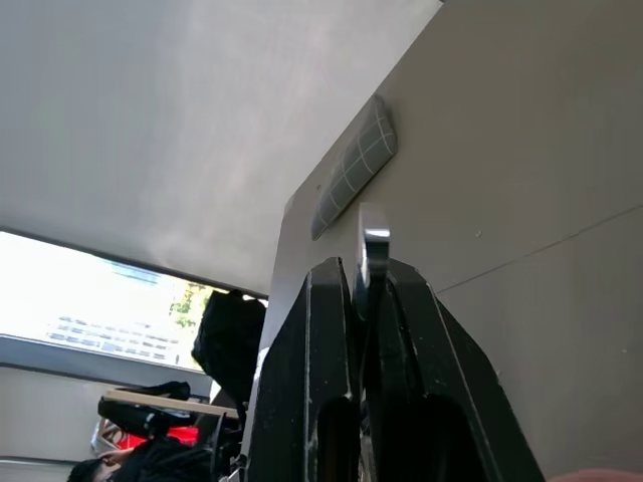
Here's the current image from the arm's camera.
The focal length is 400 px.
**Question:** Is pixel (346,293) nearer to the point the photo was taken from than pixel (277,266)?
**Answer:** Yep

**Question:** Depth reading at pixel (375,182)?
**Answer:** 53.7 centimeters

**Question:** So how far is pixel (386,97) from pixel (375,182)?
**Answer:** 14.2 centimeters

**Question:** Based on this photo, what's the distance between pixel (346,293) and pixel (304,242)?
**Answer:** 66.8 centimeters

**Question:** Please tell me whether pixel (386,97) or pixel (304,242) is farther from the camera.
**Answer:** Pixel (304,242)

